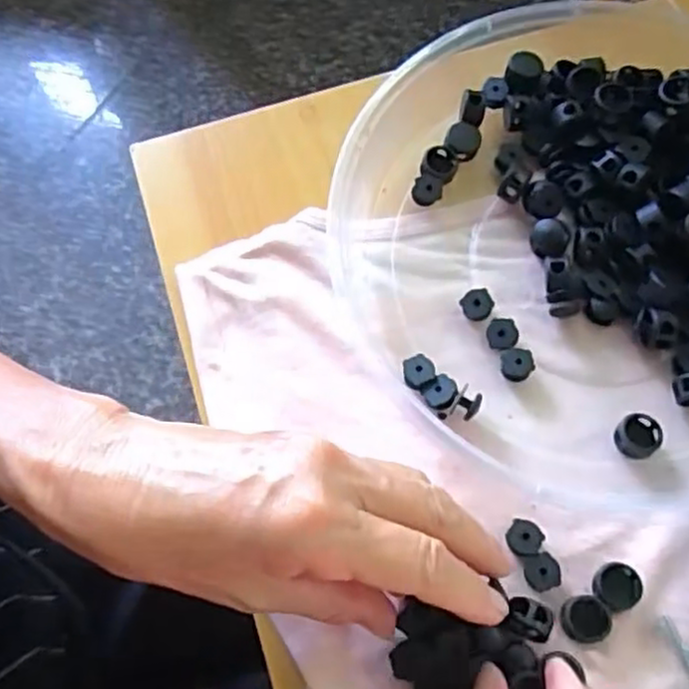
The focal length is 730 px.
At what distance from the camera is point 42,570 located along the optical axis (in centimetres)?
36.5

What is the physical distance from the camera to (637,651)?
27.6 cm

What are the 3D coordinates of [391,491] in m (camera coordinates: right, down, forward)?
(0.015, 0.047, 0.233)

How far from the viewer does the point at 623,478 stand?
29.9cm

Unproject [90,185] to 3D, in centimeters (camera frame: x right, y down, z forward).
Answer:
(-33.7, -21.0, 95.9)

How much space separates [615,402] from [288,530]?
0.548 feet

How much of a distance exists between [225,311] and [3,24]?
975 mm

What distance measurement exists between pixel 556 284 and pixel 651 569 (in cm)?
12.1

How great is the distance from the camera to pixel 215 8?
1.054 m

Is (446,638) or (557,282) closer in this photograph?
(446,638)

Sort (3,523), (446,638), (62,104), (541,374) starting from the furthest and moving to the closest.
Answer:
(62,104) > (3,523) > (541,374) > (446,638)

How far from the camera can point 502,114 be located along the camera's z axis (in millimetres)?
359

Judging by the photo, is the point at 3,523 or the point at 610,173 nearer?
the point at 610,173

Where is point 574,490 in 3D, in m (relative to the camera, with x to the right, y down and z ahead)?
(0.094, 0.059, 0.298)

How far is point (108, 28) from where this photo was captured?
1052 mm

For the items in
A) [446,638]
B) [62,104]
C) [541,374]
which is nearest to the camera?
[446,638]

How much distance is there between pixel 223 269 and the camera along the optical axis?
12.97 inches

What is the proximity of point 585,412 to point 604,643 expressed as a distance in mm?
91

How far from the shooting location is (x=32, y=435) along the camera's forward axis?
0.245 metres

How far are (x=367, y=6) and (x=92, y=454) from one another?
0.958m

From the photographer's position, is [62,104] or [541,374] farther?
[62,104]

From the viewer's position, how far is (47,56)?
1033 mm

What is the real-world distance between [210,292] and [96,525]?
0.425ft
